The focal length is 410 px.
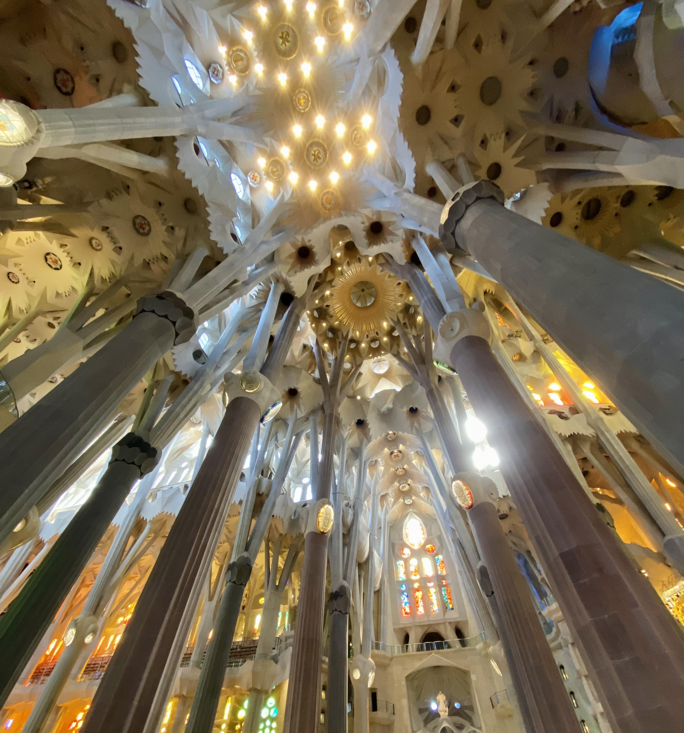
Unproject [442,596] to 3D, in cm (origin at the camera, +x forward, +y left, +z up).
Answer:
(1878, -464, -1057)

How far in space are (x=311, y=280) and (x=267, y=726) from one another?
1317 cm

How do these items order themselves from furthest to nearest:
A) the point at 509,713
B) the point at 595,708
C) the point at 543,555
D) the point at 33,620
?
1. the point at 509,713
2. the point at 595,708
3. the point at 33,620
4. the point at 543,555

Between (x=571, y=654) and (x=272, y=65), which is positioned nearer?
(x=272, y=65)

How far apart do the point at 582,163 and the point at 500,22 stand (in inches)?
107

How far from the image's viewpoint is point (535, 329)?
12.5m

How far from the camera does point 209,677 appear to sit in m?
8.08

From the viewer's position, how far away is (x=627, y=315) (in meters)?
2.66

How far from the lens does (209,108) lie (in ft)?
24.7

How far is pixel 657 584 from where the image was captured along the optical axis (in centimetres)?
1207

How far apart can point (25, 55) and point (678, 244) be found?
14412 millimetres

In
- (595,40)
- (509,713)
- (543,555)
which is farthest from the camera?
(509,713)

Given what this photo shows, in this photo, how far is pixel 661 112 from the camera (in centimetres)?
657

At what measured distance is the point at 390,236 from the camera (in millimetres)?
11352

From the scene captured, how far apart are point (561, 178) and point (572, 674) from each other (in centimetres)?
1351

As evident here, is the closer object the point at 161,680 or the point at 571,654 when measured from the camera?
the point at 161,680

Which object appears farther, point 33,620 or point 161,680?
point 33,620

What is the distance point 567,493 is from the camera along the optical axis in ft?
14.0

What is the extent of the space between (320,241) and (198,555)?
331 inches

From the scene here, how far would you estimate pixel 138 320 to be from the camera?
18.7 ft

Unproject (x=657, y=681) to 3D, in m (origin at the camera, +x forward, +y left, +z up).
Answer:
(2.88, -2.23, -2.22)

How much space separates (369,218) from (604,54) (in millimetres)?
5753

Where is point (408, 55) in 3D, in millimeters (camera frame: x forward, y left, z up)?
(7250, -1179, 5522)
